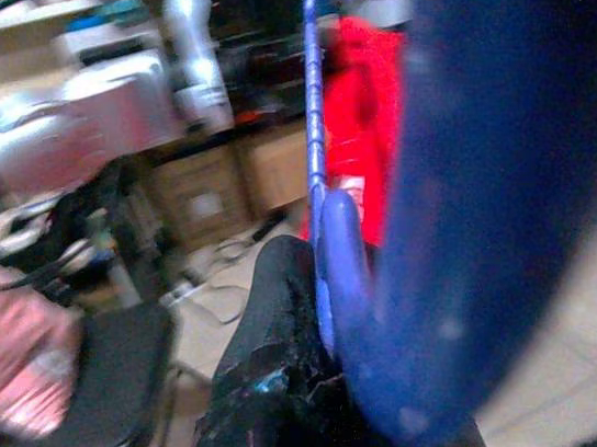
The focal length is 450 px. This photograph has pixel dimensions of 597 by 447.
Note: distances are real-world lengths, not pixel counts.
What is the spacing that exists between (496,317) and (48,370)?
976mm

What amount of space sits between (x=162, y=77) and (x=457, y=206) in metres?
0.24

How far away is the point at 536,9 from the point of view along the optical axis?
0.182 feet

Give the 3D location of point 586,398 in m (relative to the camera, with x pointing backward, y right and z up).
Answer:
(-0.911, 0.590, -0.359)

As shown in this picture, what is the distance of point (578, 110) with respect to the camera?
0.06 m

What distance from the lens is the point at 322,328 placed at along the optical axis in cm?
7.2

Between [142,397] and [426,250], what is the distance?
3.034ft

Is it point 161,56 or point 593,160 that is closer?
point 593,160

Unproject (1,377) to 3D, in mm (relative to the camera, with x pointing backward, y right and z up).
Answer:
(-757, -518, -269)

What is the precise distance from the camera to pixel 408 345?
0.07m

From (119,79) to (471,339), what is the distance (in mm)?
252

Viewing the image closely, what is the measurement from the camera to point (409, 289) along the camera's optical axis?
66 millimetres

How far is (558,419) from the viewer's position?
886 millimetres

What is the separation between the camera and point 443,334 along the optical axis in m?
0.07

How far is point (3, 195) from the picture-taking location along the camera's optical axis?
0.26 metres

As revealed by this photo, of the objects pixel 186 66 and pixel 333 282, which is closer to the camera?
pixel 333 282

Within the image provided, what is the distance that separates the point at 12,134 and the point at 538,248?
0.899ft

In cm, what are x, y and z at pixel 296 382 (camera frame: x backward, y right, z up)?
(-6.2, 0.0, -2.2)

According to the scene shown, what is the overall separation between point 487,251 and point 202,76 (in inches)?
9.11

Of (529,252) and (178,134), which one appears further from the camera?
(178,134)

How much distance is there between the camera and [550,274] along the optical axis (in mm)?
69
